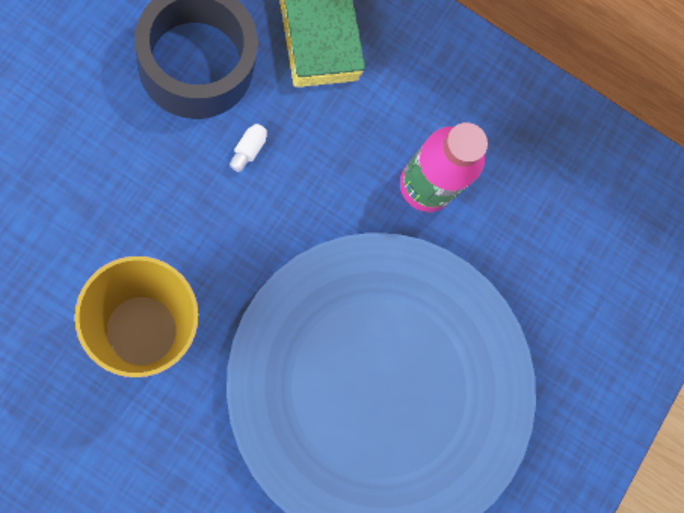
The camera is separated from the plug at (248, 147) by 30.3 inches.
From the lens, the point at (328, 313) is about 30.2 inches away.
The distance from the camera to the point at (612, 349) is 31.8 inches.
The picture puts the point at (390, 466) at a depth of 29.6 inches.
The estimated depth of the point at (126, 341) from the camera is 28.9 inches.
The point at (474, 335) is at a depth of 30.7 inches.
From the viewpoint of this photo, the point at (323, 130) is 31.6 inches away.
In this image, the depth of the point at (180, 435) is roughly 28.8 inches.
